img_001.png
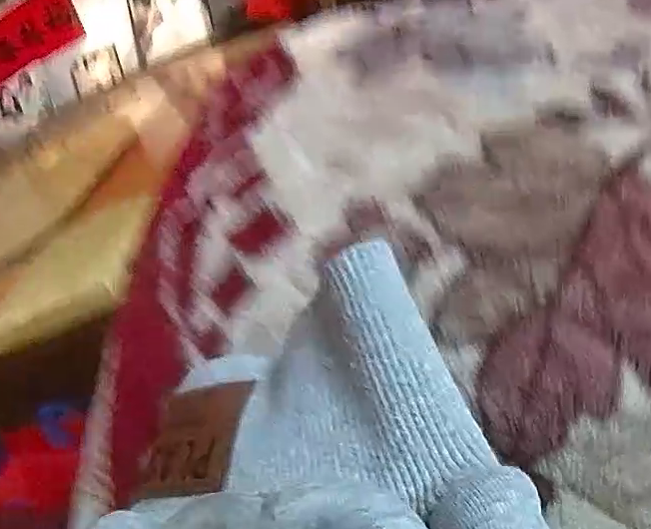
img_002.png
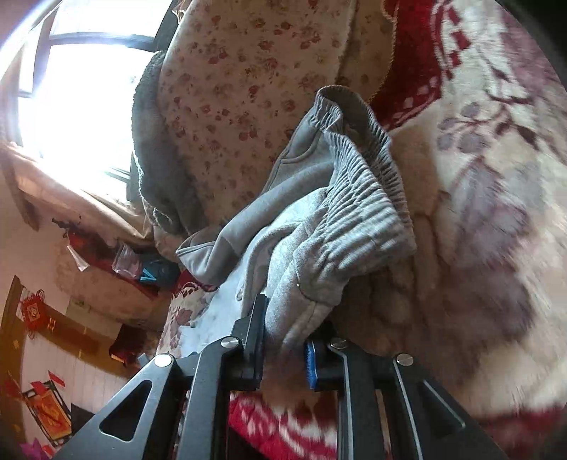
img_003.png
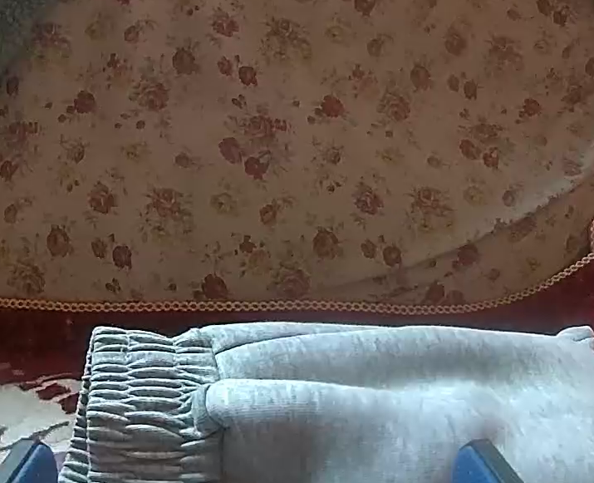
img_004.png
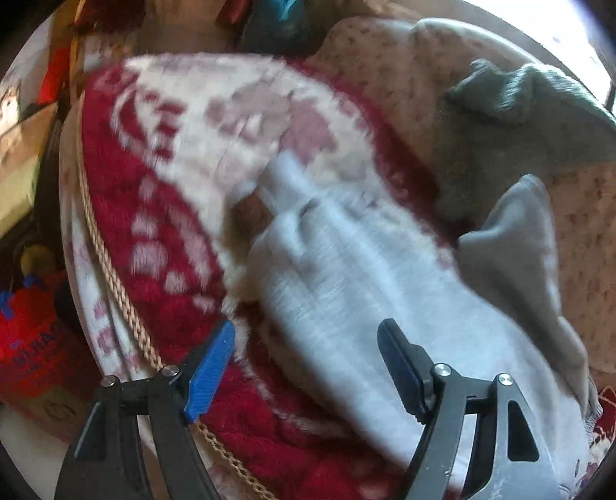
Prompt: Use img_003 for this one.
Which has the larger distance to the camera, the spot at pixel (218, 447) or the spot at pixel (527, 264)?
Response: the spot at pixel (527, 264)

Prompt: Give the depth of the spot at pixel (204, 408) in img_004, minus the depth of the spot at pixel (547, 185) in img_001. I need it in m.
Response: -0.179 meters

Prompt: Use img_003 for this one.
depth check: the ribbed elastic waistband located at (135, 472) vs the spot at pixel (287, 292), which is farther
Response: the spot at pixel (287, 292)

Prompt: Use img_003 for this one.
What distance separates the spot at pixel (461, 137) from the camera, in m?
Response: 0.543 meters

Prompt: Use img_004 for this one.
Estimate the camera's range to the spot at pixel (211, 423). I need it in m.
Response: 0.108 meters

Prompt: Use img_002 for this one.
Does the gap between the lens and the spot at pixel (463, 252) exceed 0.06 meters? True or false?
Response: true

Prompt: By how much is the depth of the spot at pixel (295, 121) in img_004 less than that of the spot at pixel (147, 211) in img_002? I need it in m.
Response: 0.630 meters

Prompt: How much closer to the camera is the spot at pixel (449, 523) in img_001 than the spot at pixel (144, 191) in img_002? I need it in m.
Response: 0.561 meters

